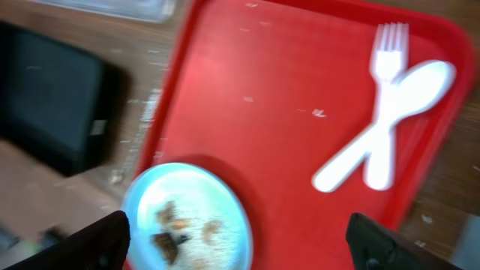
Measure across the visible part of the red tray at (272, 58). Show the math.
Actual size ≈ 30.6 cm
Edge pixels: (165, 82), (428, 170)
Apparent size = √((428 − 165)² + (170 − 82)²) = 277 px
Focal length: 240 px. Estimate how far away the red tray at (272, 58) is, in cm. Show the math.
Distance = focal length × actual size / apparent size = 240 × 30.6 / 277 = 26.5 cm
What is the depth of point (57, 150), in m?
0.405
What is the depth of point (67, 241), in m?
0.067
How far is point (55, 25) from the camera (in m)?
0.396
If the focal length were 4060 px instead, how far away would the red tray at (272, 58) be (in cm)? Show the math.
Distance = focal length × actual size / apparent size = 4060 × 30.6 / 277 = 448.5 cm
